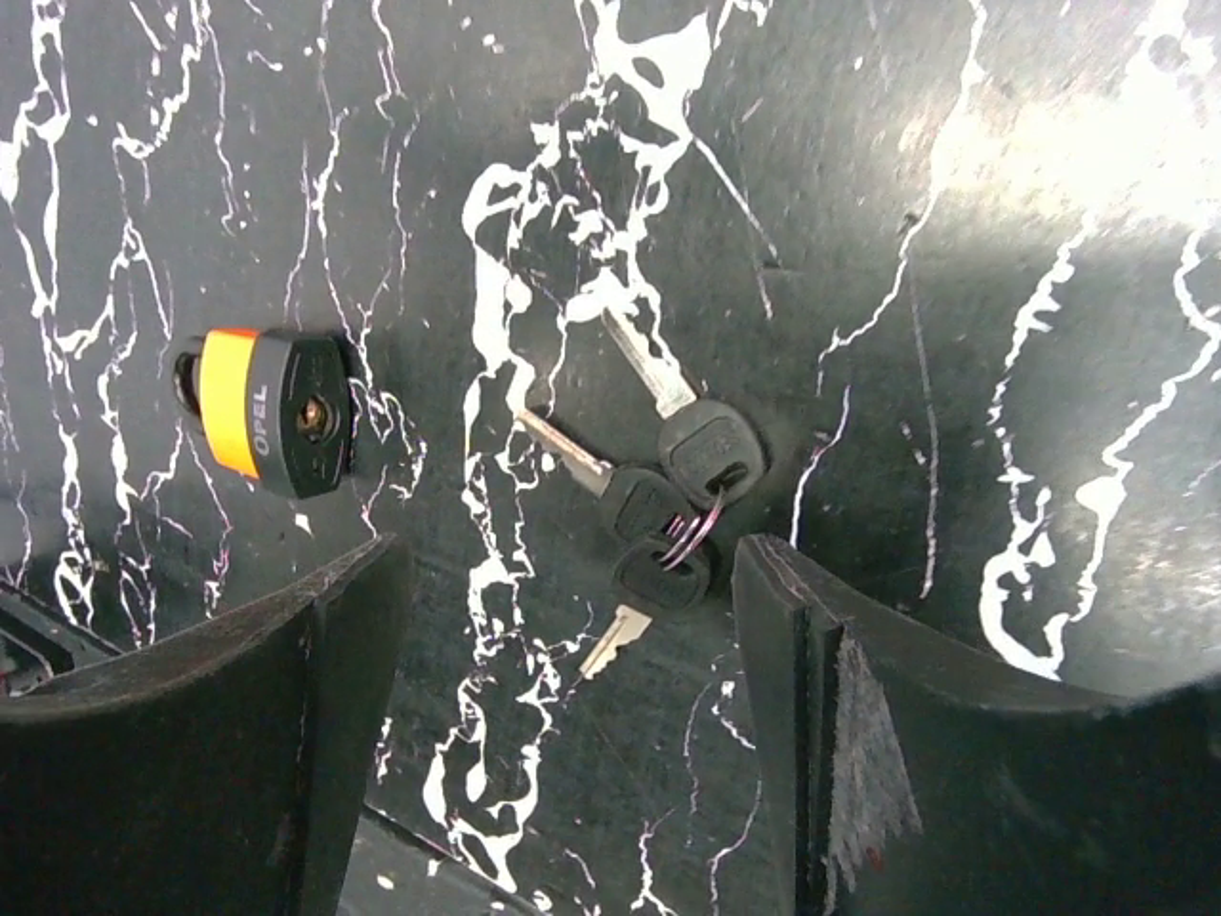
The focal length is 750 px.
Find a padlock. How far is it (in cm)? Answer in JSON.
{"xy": [269, 399], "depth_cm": 20.2}
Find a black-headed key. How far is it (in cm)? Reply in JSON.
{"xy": [710, 447], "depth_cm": 17.0}
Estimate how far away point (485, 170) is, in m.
0.185
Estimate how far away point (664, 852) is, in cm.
20.7
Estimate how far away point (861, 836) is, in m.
0.081
